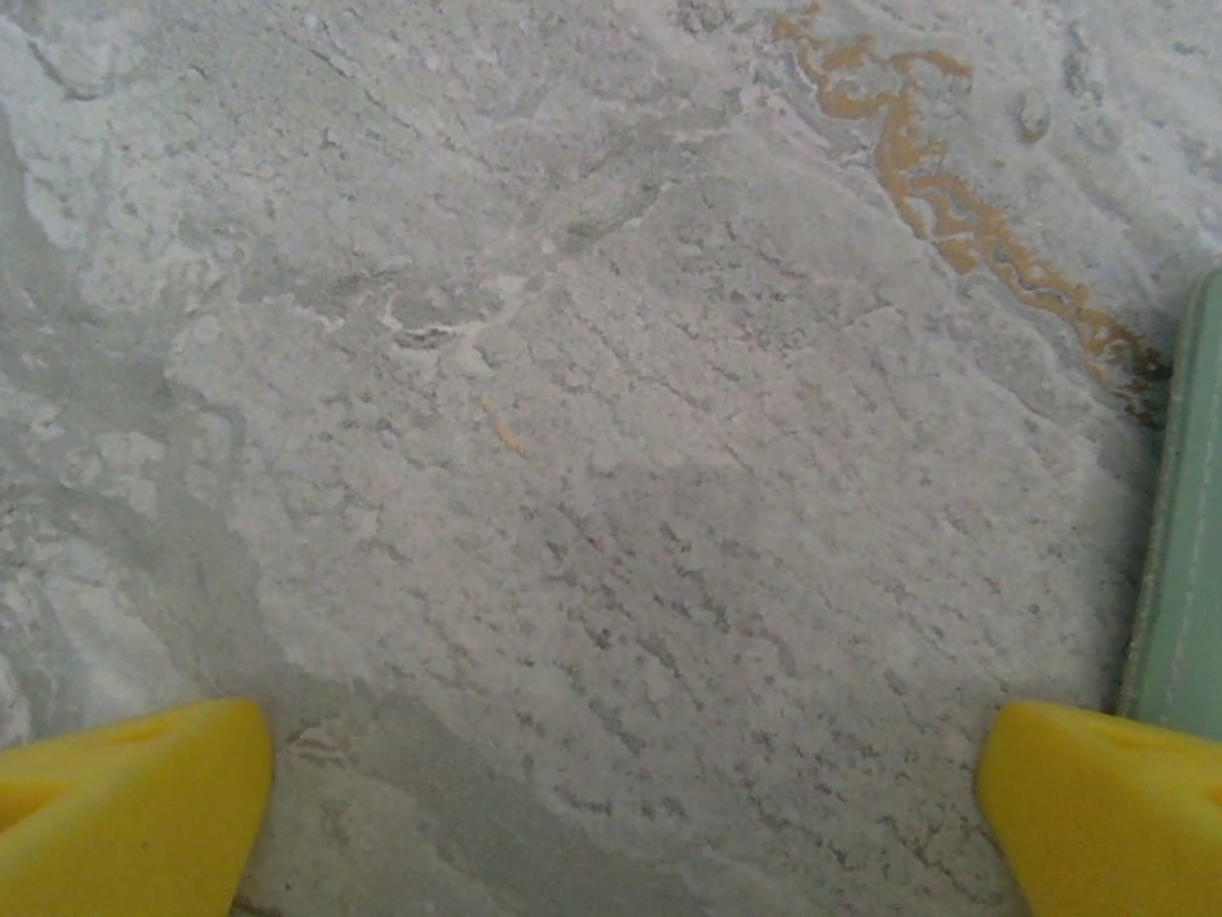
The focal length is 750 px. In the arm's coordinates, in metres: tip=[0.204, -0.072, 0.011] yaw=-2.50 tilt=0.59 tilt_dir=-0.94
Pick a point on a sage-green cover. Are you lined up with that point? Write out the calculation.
Sage-green cover: at (1173, 673)
Spot straight below the gripper: (630, 739)
Gap right in the image ≈ 0.067 m
Gap up in the image ≈ 0.009 m
Image right, in the arm's axes = (cos(yaw), sin(yaw)) = (cos(-2.50), sin(-2.50)) = (-0.801, -0.598)
Image up, in the arm's axes = (-sin(yaw), cos(yaw)) = (0.598, -0.801)
Move = gap right × image right + gap up × image up = 0.067 × (-0.801, -0.598) + 0.009 × (0.598, -0.801) = (-0.048, -0.047) m
Target = tip + move = (0.204, -0.072) + (-0.048, -0.047) = (0.156, -0.119) m
Length of the move = √((-0.048)² + (-0.047)²) = 0.067 m
Lined up (within 0.02 m)? 0.067 ≥ 0.02, so no
